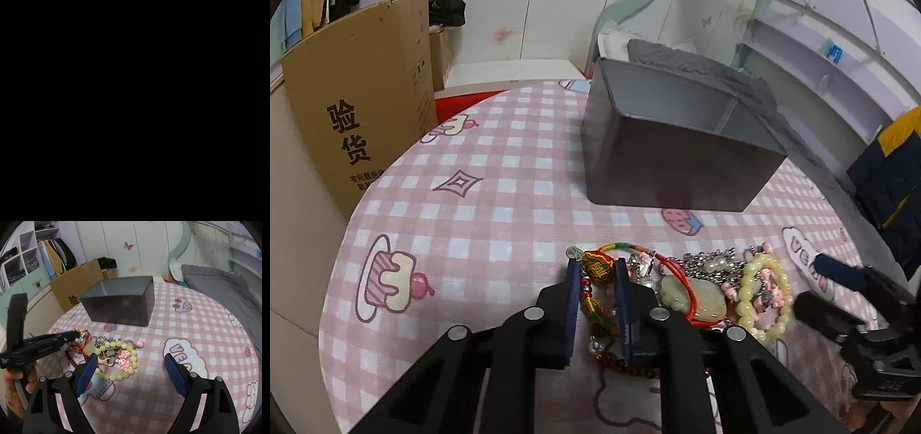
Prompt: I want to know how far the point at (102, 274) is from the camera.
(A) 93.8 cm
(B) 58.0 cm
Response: A

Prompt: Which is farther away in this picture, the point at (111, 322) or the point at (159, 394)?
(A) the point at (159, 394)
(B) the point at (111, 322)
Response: B

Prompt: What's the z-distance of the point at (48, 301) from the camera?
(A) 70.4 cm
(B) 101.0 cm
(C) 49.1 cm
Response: A

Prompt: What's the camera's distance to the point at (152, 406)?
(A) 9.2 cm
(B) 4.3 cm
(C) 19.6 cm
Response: A

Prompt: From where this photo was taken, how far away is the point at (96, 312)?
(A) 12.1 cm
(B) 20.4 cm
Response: B

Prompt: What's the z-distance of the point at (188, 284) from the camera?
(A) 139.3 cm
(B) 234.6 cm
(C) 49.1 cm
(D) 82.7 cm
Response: D

